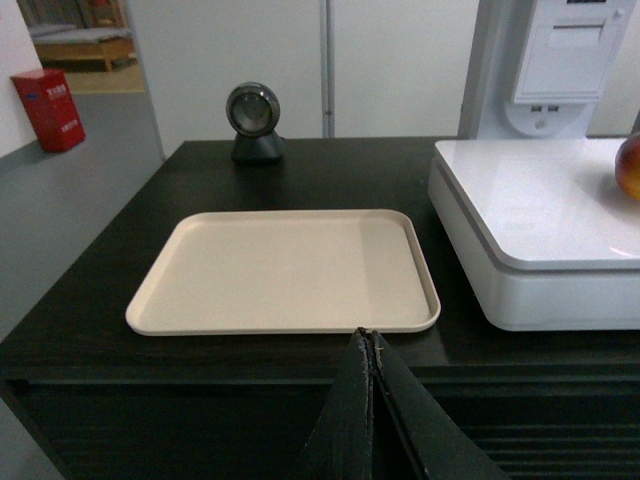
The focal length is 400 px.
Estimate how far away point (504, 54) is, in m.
0.558
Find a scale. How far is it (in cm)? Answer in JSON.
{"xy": [554, 279], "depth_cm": 32.7}
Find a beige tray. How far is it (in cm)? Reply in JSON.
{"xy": [305, 270], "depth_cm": 45.9}
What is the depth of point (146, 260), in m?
0.488
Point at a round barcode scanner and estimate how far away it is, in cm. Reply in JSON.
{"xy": [252, 102], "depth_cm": 68.1}
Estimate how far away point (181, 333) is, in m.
0.375
